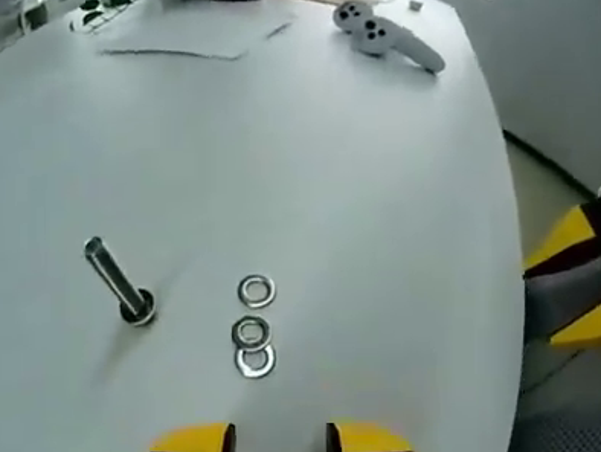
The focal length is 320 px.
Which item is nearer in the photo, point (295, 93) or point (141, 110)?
point (141, 110)

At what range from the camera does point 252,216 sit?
0.19 m

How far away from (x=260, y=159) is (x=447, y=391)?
189 mm

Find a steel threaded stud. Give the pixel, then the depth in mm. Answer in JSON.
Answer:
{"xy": [116, 281], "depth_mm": 117}

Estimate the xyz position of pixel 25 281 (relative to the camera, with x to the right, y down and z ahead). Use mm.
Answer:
(-172, 26, 146)

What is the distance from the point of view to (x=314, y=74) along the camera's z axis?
329 millimetres

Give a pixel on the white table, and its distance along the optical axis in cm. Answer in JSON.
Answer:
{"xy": [379, 200], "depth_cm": 21.5}

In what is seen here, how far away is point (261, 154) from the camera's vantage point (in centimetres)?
23.0

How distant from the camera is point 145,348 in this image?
13.6 cm

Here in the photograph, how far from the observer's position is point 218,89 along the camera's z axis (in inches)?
11.41

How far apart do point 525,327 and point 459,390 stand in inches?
3.21

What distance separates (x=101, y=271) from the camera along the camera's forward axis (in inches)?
4.26

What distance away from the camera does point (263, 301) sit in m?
0.16

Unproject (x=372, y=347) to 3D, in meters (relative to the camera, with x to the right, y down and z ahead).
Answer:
(0.037, 0.059, 0.151)

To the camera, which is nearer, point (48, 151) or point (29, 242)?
point (29, 242)

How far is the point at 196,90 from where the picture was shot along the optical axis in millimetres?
286

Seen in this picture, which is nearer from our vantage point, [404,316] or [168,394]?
[168,394]

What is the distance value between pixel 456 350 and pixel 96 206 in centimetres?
24.1

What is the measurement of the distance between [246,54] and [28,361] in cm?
37.6
